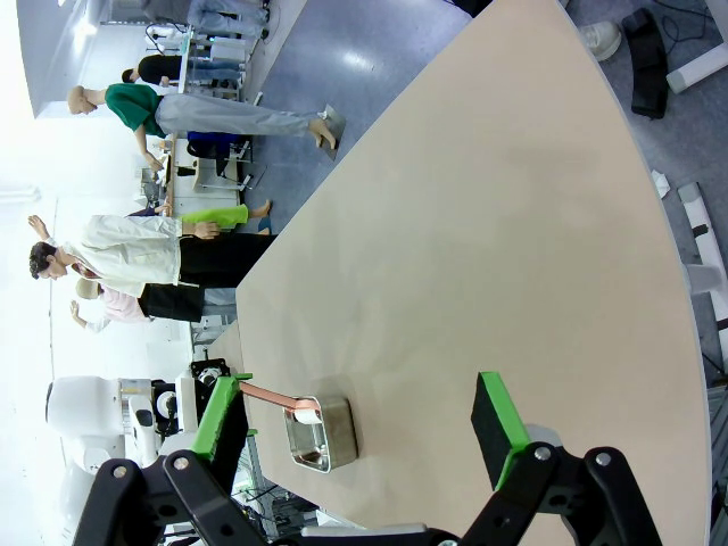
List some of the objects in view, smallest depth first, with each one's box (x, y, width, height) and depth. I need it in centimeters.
- rectangular metal container: [283, 396, 75, 77]; 58.8 cm
- white shoe: [579, 22, 42, 39]; 95.6 cm

